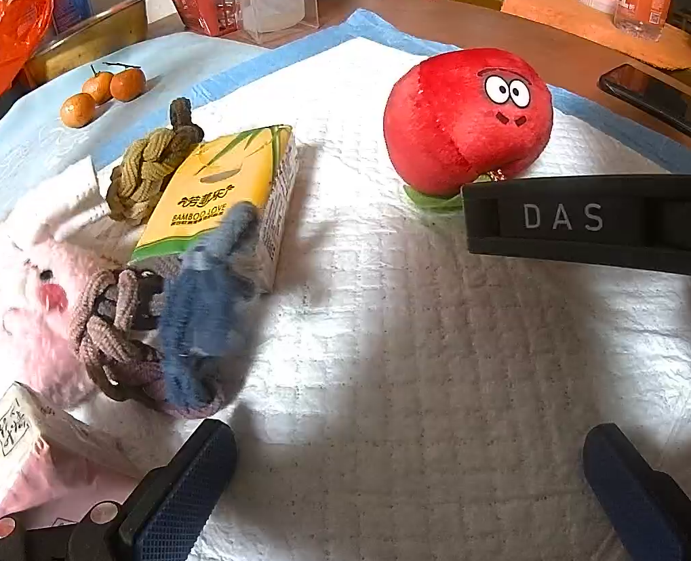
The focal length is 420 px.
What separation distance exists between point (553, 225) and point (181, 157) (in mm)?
153

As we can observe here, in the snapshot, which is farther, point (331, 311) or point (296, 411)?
point (331, 311)

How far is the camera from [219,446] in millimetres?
101

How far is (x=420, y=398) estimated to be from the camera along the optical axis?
11.7cm

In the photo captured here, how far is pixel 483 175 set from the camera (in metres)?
0.14

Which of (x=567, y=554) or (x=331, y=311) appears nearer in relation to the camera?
(x=567, y=554)

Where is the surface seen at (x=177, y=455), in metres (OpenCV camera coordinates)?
(-0.043, 0.041, 0.091)

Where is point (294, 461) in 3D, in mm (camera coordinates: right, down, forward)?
(-16, 50, 109)

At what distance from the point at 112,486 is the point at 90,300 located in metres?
0.06

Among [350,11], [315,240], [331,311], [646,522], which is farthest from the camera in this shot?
[350,11]

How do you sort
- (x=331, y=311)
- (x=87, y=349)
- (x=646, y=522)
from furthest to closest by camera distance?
(x=331, y=311)
(x=87, y=349)
(x=646, y=522)

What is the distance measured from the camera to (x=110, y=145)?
258 millimetres

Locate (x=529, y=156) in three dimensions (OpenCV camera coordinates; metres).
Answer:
(0.065, -0.046, 0.135)

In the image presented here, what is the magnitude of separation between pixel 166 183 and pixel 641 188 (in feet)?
0.57

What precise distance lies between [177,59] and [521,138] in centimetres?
39.7

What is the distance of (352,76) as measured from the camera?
0.880ft

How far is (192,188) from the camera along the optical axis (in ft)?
0.50

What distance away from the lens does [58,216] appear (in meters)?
0.14

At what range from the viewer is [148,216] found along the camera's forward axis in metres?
0.18

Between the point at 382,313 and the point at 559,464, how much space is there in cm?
7.4

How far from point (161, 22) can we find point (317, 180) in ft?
2.14

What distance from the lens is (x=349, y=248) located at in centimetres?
15.9
